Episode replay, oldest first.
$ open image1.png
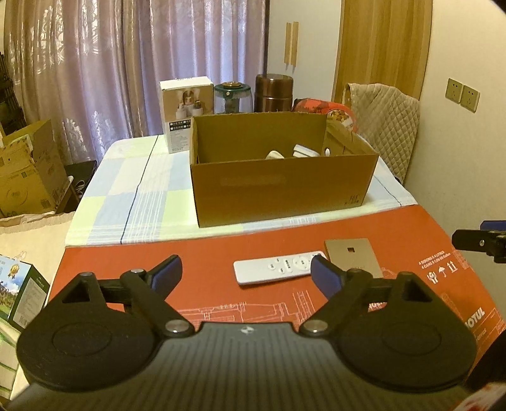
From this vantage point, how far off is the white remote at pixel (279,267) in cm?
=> about 32.5 centimetres
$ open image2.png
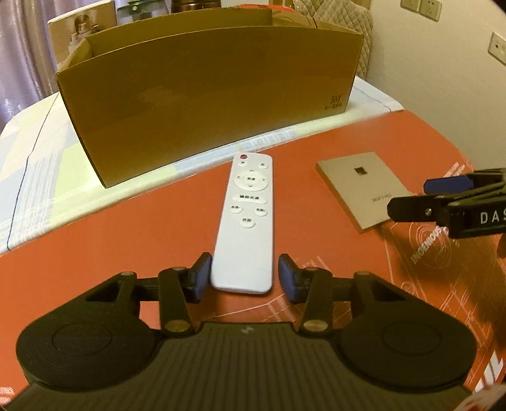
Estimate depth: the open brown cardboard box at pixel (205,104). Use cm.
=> about 19.8 centimetres
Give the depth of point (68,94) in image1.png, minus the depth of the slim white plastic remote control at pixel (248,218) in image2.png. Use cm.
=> 92.4 centimetres
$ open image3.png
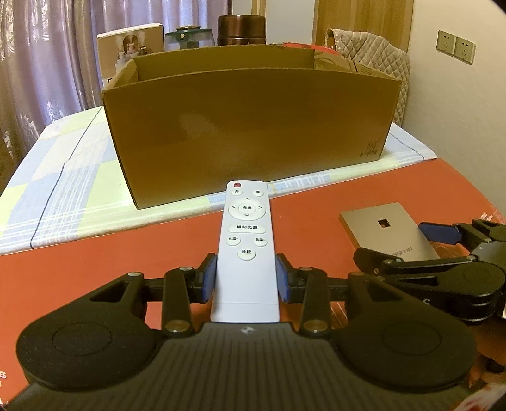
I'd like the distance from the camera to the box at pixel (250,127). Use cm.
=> about 20.5 centimetres
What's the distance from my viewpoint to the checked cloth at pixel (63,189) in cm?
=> about 24.5 centimetres
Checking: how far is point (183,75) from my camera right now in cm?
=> about 15.4 centimetres
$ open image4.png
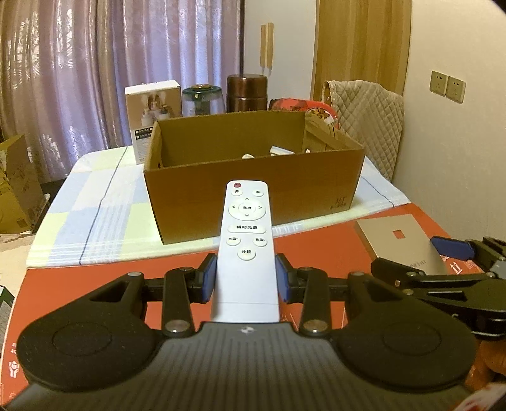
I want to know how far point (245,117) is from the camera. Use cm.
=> about 46.8 centimetres
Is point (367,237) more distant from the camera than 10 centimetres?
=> yep
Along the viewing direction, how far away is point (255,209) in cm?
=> about 18.7 centimetres
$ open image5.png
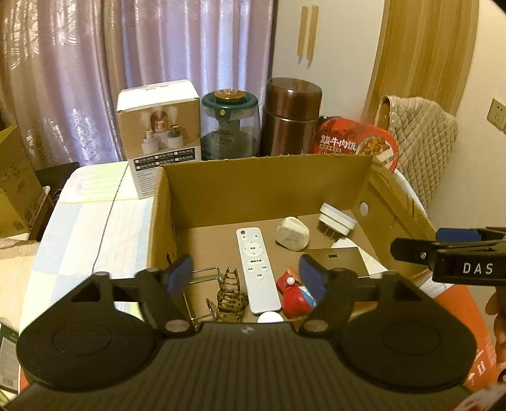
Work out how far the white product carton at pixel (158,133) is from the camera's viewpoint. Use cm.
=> about 34.5 centimetres
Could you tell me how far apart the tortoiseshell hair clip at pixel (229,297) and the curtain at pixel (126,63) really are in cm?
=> about 121.7 centimetres
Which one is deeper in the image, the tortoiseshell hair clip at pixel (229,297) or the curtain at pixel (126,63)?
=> the curtain
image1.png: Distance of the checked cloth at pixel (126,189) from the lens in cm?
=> about 47.6 centimetres
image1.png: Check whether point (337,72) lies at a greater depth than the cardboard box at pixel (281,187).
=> yep
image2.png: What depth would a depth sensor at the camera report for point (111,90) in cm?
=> about 14.2 centimetres
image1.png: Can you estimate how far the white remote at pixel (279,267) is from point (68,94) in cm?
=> about 164.3 centimetres
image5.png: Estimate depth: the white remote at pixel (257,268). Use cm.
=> about 31.0 centimetres
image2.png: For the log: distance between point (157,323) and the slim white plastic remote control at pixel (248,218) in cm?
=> about 9.9 centimetres
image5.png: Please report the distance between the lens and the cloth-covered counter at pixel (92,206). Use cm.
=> about 39.1 centimetres
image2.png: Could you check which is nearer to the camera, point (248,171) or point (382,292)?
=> point (382,292)
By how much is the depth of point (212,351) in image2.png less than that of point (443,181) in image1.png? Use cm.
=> 69.3 centimetres
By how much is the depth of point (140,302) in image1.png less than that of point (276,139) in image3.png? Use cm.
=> 15.4 centimetres
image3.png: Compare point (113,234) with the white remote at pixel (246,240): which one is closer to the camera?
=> the white remote at pixel (246,240)
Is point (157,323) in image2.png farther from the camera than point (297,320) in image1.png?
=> nope
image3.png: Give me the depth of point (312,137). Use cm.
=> about 23.7 centimetres
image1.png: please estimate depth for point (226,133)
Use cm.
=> about 51.6 centimetres
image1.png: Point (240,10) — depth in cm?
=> about 108.5 centimetres
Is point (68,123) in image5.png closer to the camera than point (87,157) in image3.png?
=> nope
